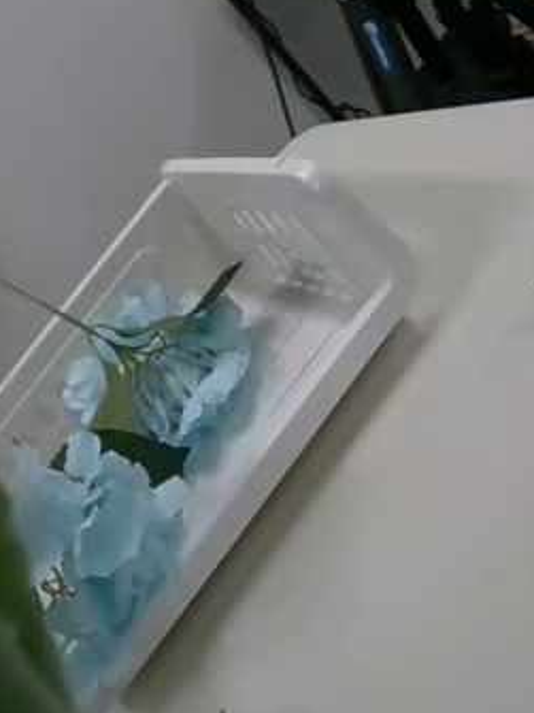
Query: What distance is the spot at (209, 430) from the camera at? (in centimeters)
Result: 59.6 centimeters.
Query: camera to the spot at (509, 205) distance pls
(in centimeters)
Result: 54.7 centimeters.
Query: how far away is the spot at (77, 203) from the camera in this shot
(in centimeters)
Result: 212.6 centimeters.
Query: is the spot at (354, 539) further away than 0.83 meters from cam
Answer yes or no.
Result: No.
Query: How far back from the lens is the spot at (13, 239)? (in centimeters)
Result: 206.6 centimeters.
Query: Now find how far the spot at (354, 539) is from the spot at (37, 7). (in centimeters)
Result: 188.1 centimeters.
